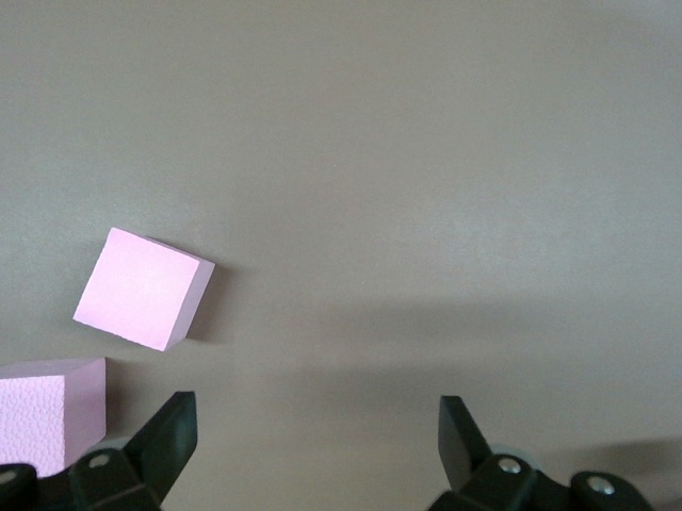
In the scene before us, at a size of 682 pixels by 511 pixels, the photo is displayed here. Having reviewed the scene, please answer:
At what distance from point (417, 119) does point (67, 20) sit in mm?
286

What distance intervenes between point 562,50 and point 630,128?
0.10 meters

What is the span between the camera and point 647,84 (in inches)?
15.83

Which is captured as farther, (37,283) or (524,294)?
(524,294)

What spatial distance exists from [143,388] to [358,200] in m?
0.22

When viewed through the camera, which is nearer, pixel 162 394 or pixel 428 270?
pixel 162 394

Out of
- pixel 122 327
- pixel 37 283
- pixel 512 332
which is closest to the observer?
pixel 122 327

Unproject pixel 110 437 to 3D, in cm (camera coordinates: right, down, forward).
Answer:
(-17.5, 13.2, 30.6)

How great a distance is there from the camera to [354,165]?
1.141ft

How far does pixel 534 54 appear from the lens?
382mm

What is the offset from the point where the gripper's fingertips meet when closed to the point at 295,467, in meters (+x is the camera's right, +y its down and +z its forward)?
(-0.028, 0.103, 0.163)

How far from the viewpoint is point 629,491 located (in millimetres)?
95

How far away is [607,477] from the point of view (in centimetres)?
9.7

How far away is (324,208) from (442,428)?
0.745 ft

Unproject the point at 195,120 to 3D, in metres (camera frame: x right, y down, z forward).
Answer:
(-0.118, -0.111, 0.327)

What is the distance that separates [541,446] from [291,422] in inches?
8.80

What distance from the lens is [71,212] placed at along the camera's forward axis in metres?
0.31

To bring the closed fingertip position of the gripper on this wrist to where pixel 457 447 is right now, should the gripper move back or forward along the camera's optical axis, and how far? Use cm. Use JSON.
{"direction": "back", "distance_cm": 4.0}

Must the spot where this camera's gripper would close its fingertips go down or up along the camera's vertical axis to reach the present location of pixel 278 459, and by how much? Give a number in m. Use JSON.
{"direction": "down", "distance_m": 0.096}

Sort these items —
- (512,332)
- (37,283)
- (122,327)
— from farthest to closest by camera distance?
(512,332), (37,283), (122,327)

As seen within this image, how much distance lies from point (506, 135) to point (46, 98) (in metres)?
0.38

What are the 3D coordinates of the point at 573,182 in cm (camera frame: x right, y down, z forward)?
(21.4, -7.2, 38.3)

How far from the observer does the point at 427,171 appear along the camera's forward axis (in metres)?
0.36

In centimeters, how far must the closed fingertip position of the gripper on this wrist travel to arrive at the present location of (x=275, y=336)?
17.1

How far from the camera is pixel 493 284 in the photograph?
364 mm

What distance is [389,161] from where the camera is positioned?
35.3 cm
